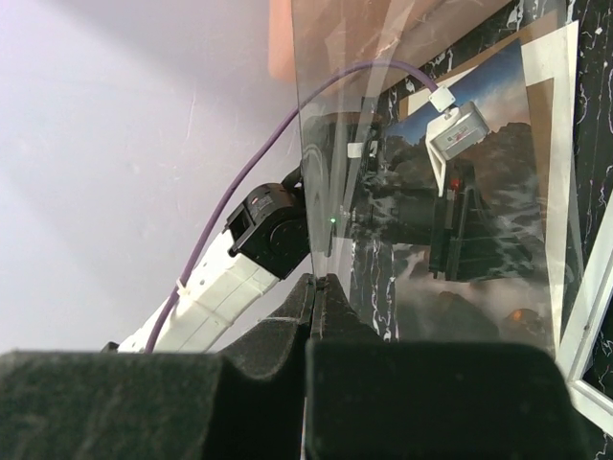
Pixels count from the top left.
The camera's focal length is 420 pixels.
1. Tell me the distance from the camera to the surface at [157, 218].
From the viewpoint of this photo, the surface at [157, 218] is 75.5 cm away.
2. Please tell me the depth of the surface at [148, 146] as seen from the camera.
From where the picture was taken, the surface at [148, 146] is about 74.0 cm away.
3. How far off is the surface at [380, 209] from the surface at [101, 89]?
The distance of the surface at [101, 89] from the surface at [380, 209] is about 56.4 cm.
4. Along the viewing direction, how far away is the surface at [215, 233]?
Along the camera's viewing axis, the surface at [215, 233] is 76.0 cm out.
5. Guess how far the surface at [551, 193] is from the lens.
The estimated depth of the surface at [551, 193] from the camera is 41.3 cm.
6. Assess if the surface at [380, 209] is at a larger distance from the camera than the surface at [57, 48]. True or false?
False.
7. What's the range from the camera to the surface at [101, 89]?
The depth of the surface at [101, 89] is 71.2 cm.
